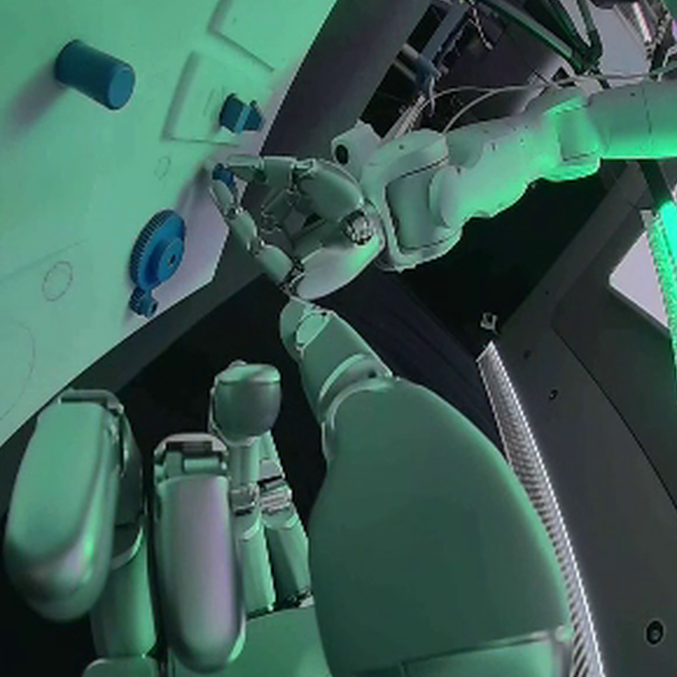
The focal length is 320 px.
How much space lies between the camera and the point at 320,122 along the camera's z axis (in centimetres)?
50.1

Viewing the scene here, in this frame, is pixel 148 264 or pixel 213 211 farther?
pixel 213 211

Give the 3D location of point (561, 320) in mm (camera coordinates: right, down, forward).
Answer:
(1958, -209, 2413)

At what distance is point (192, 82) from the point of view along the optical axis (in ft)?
0.606

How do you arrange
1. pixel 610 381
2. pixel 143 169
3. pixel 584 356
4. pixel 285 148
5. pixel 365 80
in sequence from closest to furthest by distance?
pixel 143 169, pixel 285 148, pixel 365 80, pixel 610 381, pixel 584 356

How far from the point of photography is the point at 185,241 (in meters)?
0.310

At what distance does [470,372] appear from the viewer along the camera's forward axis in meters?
2.723

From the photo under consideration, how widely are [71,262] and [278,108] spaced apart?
0.261 m

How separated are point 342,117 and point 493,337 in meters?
3.009

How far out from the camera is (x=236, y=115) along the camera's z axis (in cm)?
23.5

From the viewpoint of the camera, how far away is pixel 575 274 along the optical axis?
8.377 feet

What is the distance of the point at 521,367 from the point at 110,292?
9.704 feet

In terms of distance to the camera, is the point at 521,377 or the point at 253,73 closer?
the point at 253,73

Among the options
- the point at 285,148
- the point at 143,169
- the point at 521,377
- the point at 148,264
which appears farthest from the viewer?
the point at 521,377

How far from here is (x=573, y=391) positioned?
1.963m

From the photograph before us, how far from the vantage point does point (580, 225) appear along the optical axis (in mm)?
2751

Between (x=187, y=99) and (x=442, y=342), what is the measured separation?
8.652ft

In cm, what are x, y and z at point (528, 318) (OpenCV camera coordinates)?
(185.0, -22.3, 279.3)

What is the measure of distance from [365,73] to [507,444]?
2.347 meters

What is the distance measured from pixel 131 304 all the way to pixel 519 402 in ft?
8.971

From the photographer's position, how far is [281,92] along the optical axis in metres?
0.315

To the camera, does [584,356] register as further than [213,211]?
Yes

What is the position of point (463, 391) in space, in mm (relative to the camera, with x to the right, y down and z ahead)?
(999, 310, 2395)
